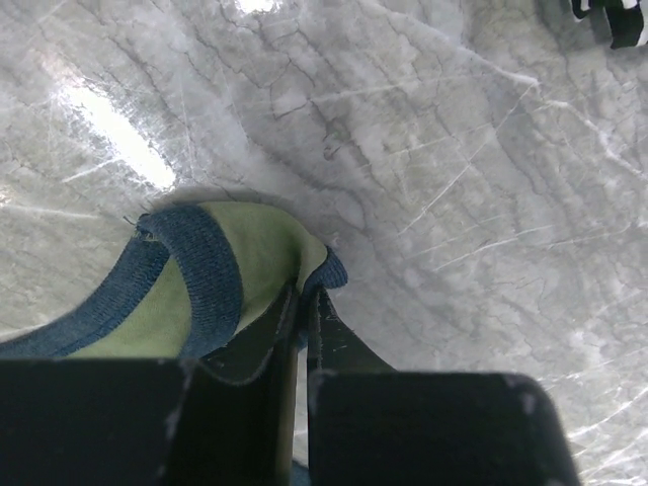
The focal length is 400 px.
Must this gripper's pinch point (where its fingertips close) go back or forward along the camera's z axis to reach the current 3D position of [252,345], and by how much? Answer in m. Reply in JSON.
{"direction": "back", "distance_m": 0.062}

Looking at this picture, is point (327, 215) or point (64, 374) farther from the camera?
point (327, 215)

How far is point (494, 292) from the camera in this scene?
16.7 centimetres

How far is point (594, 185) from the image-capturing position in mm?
152

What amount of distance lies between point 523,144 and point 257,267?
0.347ft

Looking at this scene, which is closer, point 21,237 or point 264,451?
point 264,451

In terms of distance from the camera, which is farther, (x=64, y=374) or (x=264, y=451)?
(x=264, y=451)

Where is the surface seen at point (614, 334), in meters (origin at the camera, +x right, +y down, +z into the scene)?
(0.140, 0.043, 0.188)

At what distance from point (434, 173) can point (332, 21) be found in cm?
6.0

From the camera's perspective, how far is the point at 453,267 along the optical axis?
0.523 feet

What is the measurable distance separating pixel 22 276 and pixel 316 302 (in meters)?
0.10

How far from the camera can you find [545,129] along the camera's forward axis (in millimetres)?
139

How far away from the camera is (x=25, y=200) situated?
127mm

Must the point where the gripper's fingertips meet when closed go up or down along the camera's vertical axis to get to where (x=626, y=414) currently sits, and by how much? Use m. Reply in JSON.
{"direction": "down", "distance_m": 0.075}

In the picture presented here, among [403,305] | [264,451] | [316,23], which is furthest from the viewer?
[403,305]

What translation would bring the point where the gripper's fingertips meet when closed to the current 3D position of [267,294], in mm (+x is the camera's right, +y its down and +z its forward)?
(-15, 1, 2)

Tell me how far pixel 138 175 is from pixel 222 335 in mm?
66

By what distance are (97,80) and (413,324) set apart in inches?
5.67

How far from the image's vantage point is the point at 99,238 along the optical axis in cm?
13.6

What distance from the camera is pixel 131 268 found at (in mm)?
140

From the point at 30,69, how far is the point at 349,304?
0.13m

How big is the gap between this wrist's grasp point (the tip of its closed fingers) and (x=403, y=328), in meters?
0.05

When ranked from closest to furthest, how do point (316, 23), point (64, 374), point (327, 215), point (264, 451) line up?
1. point (64, 374)
2. point (264, 451)
3. point (316, 23)
4. point (327, 215)

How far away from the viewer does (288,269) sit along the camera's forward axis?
0.15 m

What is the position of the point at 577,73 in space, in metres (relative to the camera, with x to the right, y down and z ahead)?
(0.086, -0.058, 0.133)

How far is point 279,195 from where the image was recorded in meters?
0.14

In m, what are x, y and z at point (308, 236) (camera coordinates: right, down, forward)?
(-0.005, -0.003, 0.144)
